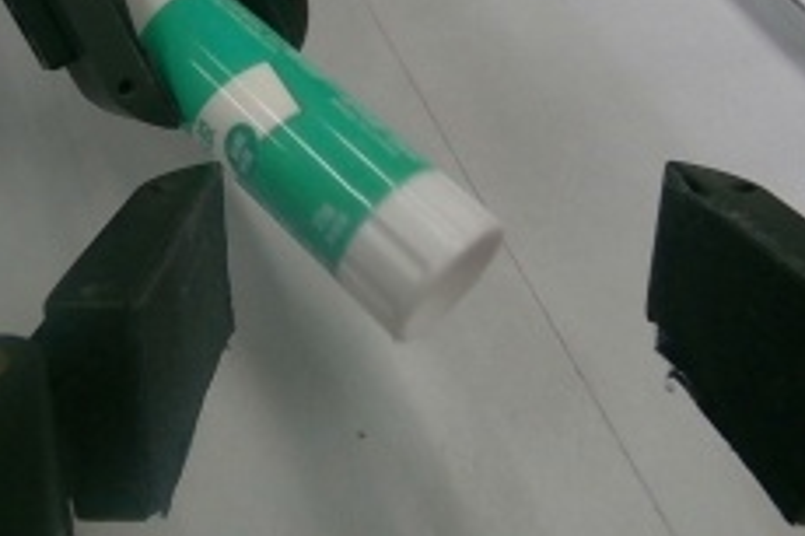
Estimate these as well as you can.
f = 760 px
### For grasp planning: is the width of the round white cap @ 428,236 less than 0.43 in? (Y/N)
N

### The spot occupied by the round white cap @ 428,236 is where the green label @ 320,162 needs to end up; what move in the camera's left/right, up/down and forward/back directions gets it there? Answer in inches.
right: 0.7 in, down: 0.4 in and back: 0.2 in

